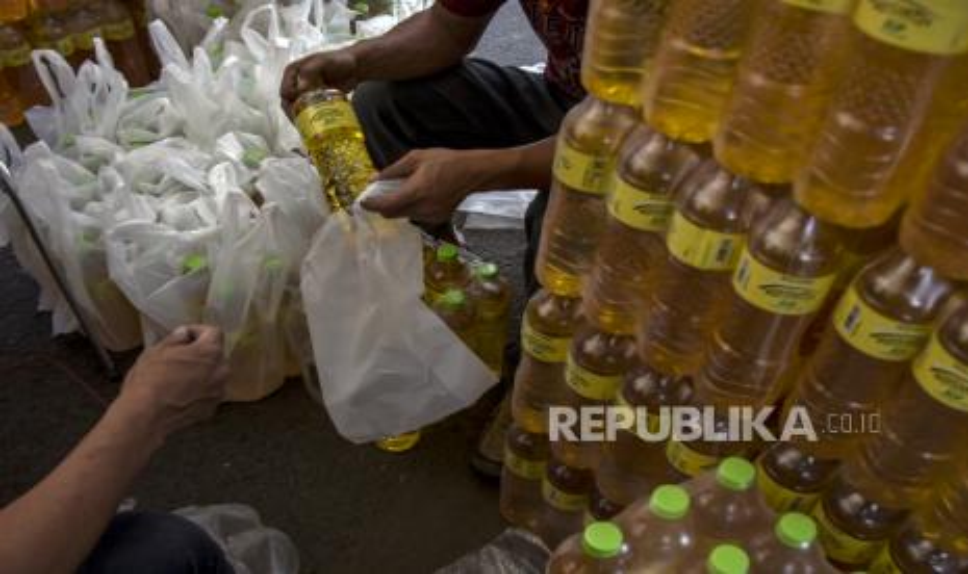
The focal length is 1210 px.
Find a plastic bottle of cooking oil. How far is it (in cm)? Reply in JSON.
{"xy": [762, 323], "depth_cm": 110.3}
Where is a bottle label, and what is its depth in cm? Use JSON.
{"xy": [779, 288], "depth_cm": 104.1}
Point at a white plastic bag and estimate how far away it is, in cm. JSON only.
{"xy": [381, 331], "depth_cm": 144.8}
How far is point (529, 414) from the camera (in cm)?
144.2
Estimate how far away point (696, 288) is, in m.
1.16
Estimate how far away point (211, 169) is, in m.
1.72
